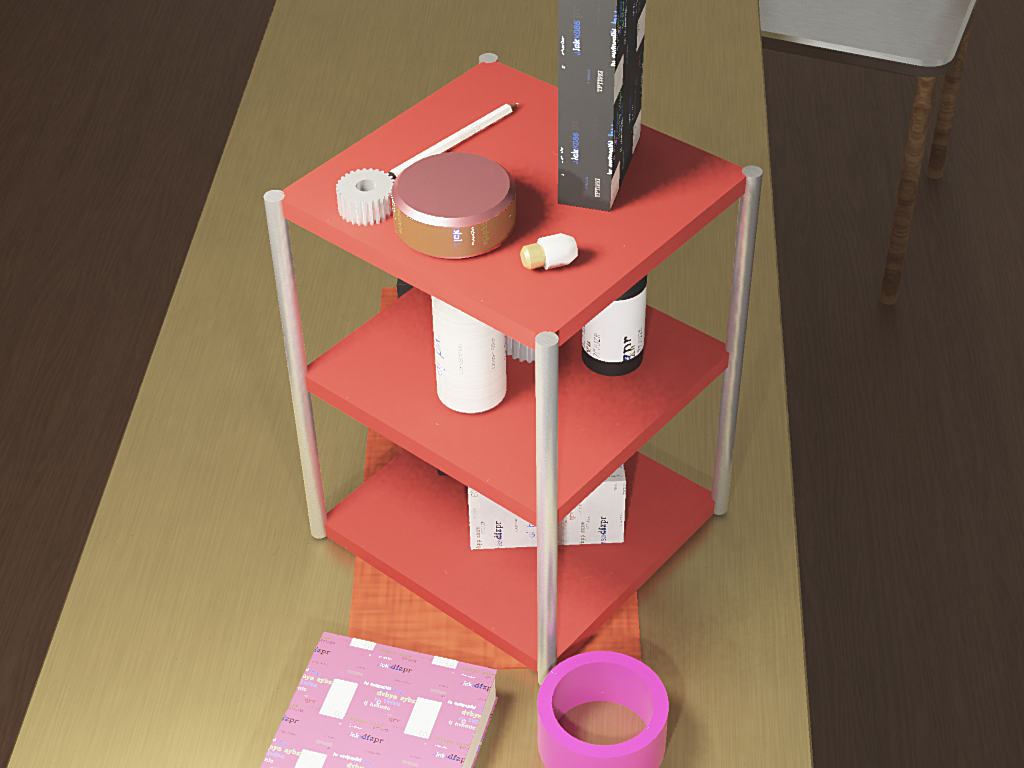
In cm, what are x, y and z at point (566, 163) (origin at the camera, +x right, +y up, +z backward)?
(3.8, 15.2, -115.1)

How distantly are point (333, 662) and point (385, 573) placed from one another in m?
0.125

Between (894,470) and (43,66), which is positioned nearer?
(894,470)

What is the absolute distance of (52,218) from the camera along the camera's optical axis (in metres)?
2.956

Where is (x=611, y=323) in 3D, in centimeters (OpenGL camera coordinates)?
(7.5, 4.6, -125.8)

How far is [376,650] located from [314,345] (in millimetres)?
412

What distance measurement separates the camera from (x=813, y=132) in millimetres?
3119

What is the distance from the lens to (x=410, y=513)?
142.2cm

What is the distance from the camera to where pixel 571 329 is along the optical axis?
1091 millimetres

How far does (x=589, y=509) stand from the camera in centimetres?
136.4

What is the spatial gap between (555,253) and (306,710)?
15.91 inches

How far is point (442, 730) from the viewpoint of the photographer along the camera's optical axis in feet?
4.052

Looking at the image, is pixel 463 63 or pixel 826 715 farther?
pixel 826 715

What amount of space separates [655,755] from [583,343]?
12.45 inches

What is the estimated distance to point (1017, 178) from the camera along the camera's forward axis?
9.847 feet

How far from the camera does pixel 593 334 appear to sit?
1274 mm

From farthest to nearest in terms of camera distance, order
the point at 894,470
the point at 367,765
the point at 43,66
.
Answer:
the point at 43,66 > the point at 894,470 > the point at 367,765
